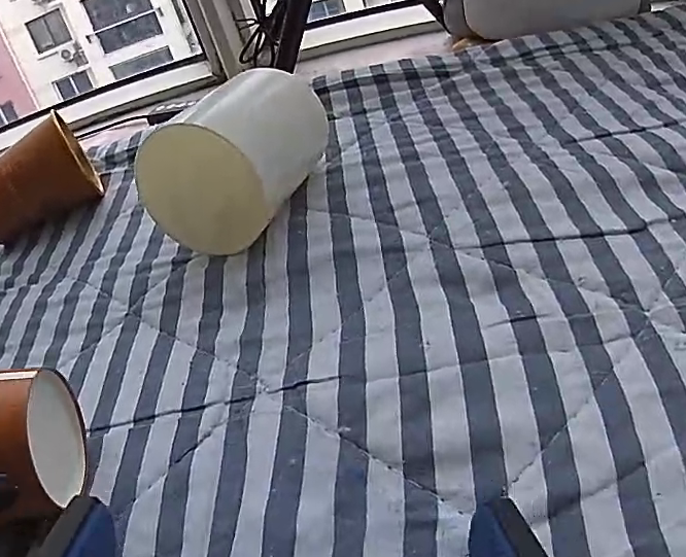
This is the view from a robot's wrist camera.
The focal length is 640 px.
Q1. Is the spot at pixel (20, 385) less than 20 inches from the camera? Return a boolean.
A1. True

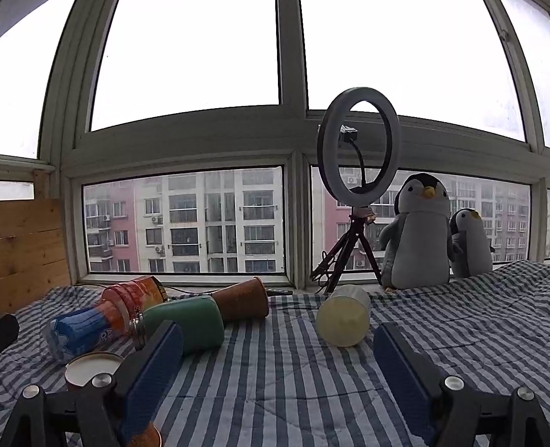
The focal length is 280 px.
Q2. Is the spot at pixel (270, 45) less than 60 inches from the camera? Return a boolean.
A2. True

